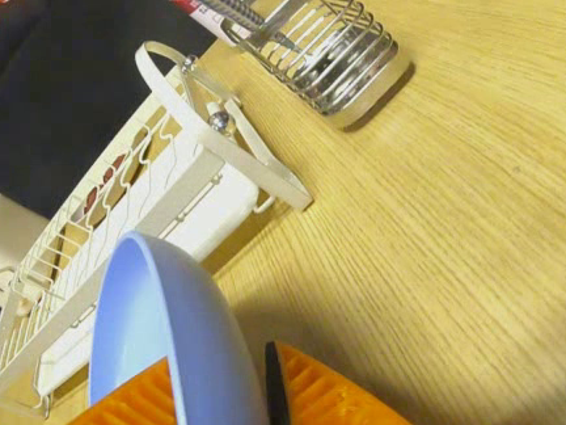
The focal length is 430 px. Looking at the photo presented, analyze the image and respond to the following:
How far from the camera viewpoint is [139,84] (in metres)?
0.76

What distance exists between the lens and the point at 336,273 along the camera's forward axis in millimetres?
250

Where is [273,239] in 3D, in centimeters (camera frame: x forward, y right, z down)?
(31.1, -0.7, 2.3)

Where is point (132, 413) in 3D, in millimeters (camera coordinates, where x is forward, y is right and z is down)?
(97, -37, 62)

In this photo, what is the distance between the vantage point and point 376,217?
253 mm

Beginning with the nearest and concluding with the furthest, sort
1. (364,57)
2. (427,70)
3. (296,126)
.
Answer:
1. (364,57)
2. (427,70)
3. (296,126)

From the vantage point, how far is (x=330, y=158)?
31.4 centimetres

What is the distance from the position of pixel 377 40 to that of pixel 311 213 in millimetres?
140

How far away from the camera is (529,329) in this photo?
154mm

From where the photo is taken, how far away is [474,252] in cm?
19.4

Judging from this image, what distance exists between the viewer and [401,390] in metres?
0.18

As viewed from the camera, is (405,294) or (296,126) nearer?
(405,294)

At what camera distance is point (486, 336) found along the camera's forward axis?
0.17 metres

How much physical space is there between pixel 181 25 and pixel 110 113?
246mm

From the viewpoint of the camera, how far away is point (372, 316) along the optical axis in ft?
0.71

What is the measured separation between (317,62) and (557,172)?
0.16 m

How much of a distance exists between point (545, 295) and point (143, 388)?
0.523 ft

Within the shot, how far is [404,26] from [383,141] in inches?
5.56

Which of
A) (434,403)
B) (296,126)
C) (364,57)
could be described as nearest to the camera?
(434,403)

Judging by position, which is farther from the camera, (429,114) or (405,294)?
(429,114)

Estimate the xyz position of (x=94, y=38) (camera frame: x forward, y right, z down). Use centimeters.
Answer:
(67.6, -34.3, -36.5)

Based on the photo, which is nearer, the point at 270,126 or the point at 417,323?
the point at 417,323

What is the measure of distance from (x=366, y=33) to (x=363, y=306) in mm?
185
